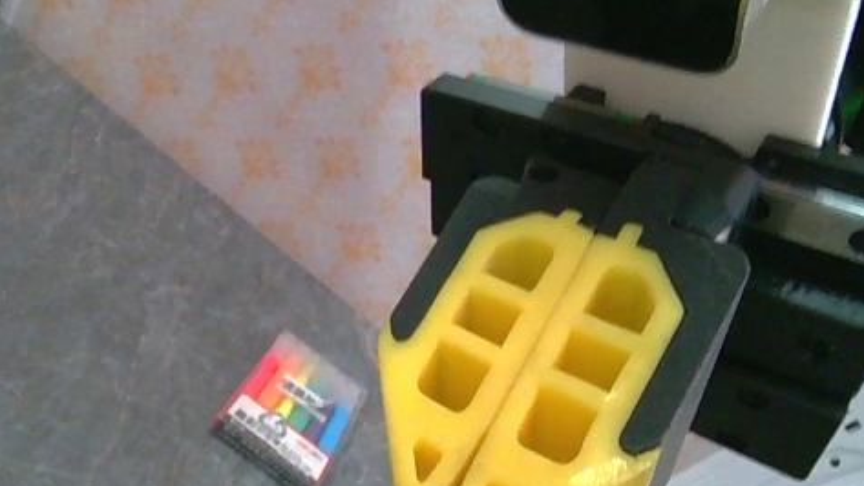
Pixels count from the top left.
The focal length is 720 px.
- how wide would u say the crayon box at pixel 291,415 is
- 9.4 cm
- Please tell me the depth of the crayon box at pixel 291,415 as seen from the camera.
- 57.7 cm
